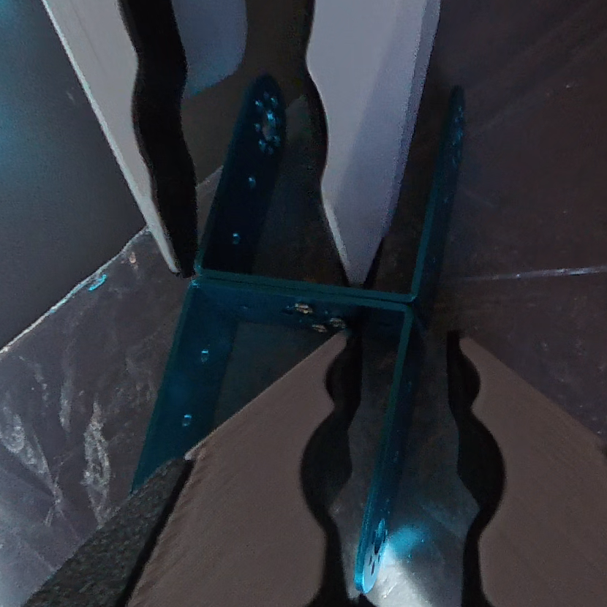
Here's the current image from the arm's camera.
Compare the surface at <140, 503> with the surface at <18, 376>: which one is closer to the camera? Answer in a sentence.
In the comparison between the surface at <140, 503> and the surface at <18, 376>, the closer to the camera is the surface at <140, 503>.
How far off is the surface at <219, 595> from whoever took this picture? Roughly is fine. Answer in a sentence.
From the viewpoint of this photo, the surface at <219, 595> is 7 cm away.
I'd like to know how much farther the surface at <123, 205> is than the surface at <191, 47> from where the camera is. Roughly is fine. Answer in a sentence.
The depth of the surface at <123, 205> exceeds that of the surface at <191, 47> by 3 cm.
How far off is the surface at <312, 41> from whoever took this picture? Roughly is fine. Answer in a sentence.
The surface at <312, 41> appears at a camera distance of 12 cm.
